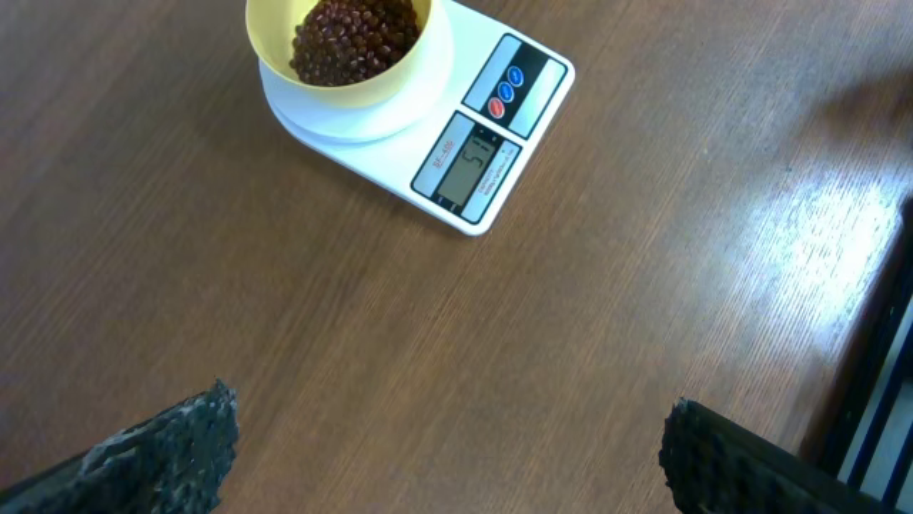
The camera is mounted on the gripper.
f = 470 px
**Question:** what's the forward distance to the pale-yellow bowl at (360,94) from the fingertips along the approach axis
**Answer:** 0.233m.

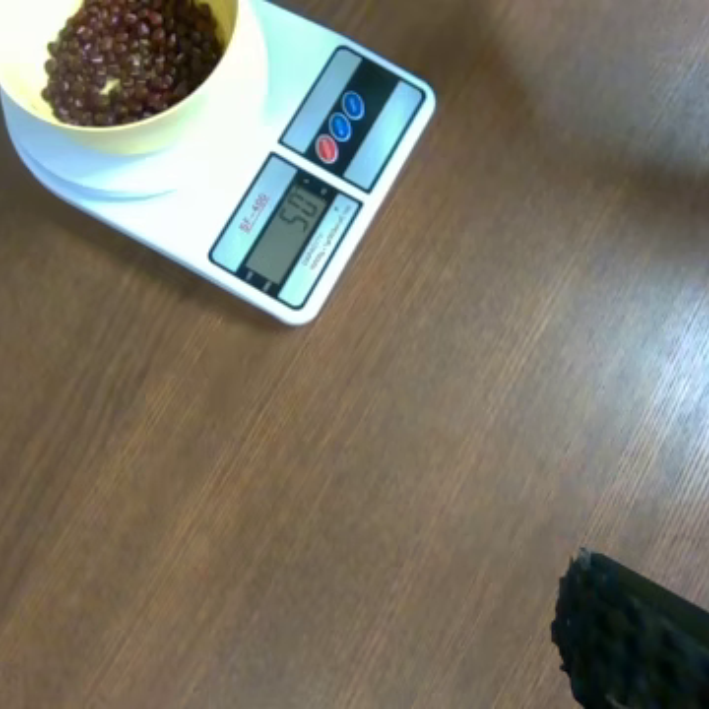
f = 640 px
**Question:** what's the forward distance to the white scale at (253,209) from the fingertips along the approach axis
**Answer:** 0.259m.

